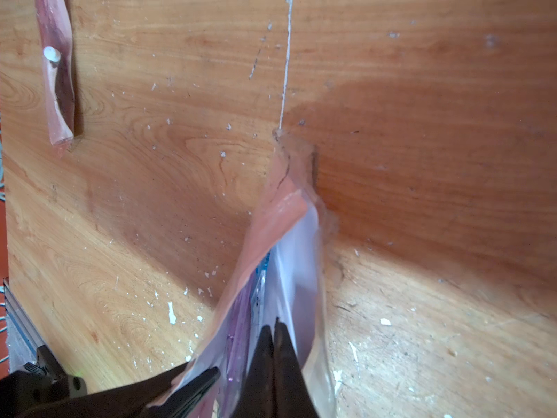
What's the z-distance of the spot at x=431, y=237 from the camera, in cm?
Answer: approximately 11.2 centimetres
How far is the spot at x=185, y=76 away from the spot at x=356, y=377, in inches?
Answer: approximately 8.8 inches
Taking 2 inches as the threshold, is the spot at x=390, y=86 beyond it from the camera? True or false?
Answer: true
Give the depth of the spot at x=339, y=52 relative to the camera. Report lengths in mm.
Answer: approximately 122 millimetres
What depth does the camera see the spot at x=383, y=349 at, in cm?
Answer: approximately 12.9 centimetres
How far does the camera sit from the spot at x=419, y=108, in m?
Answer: approximately 0.108 metres
